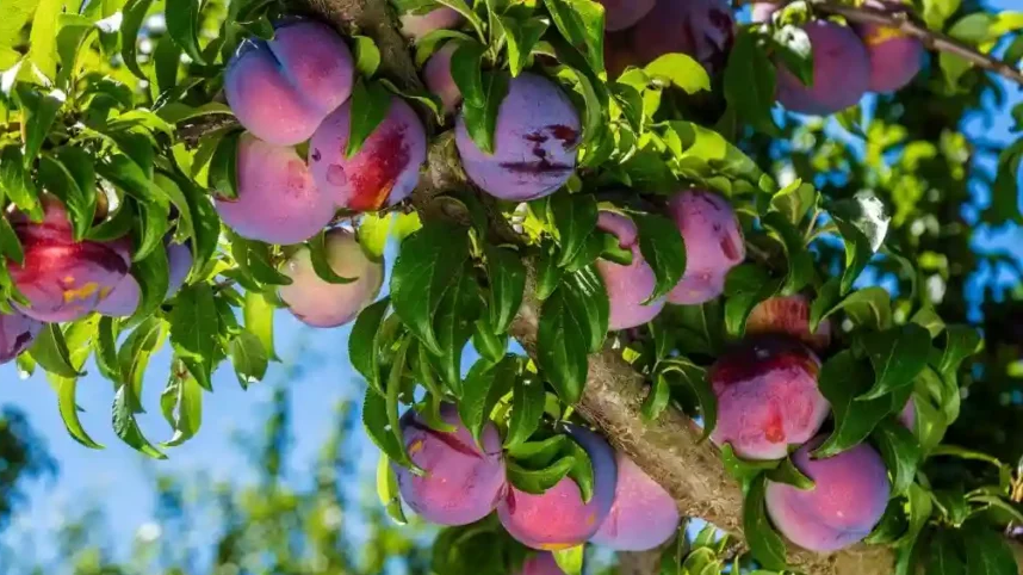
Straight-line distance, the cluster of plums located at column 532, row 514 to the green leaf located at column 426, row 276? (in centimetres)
approximately 15.9 centimeters
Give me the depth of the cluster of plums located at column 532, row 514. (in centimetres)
approximately 87.3 centimeters
